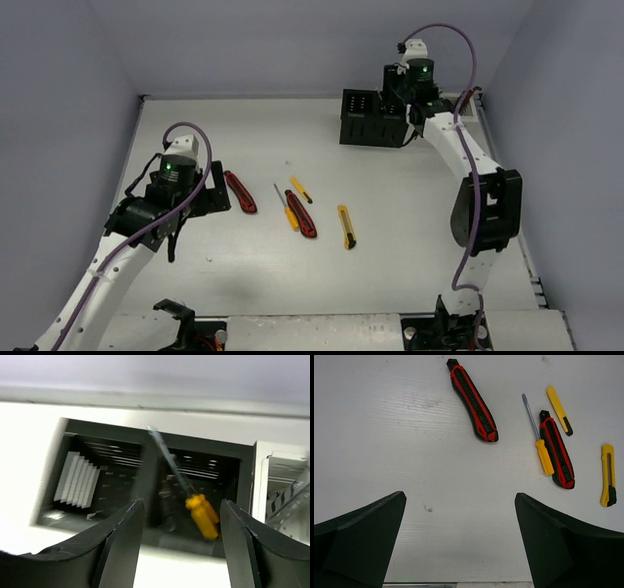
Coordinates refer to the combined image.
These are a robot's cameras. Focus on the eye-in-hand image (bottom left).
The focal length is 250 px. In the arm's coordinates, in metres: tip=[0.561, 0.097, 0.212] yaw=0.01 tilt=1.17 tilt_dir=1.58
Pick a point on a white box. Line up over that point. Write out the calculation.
White box: at (261, 484)
Going straight down, the gripper lands at: (183, 530)
Error right in the image ≈ 0.073 m
Error up in the image ≈ 0.033 m
Image right, in the arm's axes = (cos(yaw), sin(yaw)) = (cos(0.01), sin(0.01)) = (1.000, 0.010)
Image up, in the arm's axes = (-sin(yaw), cos(yaw)) = (-0.010, 1.000)
Move = error right × image right + error up × image up = 0.073 × (1.000, 0.010) + 0.033 × (-0.010, 1.000) = (0.073, 0.034) m
New position = tip + move = (0.561, 0.097) + (0.073, 0.034) = (0.634, 0.131) m
Distance to move = √(0.073² + 0.034²) = 0.081 m
Lined up to begin with (within 0.02 m)? 0.081 ≥ 0.02, so no
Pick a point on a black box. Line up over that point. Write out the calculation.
Black box: at (100, 427)
Going straight down, the gripper lands at: (183, 530)
Error right in the image ≈ -0.083 m
Error up in the image ≈ 0.092 m
Image right, in the arm's axes = (cos(yaw), sin(yaw)) = (cos(0.01), sin(0.01)) = (1.000, 0.010)
Image up, in the arm's axes = (-sin(yaw), cos(yaw)) = (-0.010, 1.000)
Move = error right × image right + error up × image up = -0.083 × (1.000, 0.010) + 0.092 × (-0.010, 1.000) = (-0.084, 0.091) m
New position = tip + move = (0.561, 0.097) + (-0.084, 0.091) = (0.477, 0.188) m
Distance to move = √((-0.084)² + 0.091²) = 0.124 m
Lined up to begin with (within 0.02 m)? 0.124 ≥ 0.02, so no
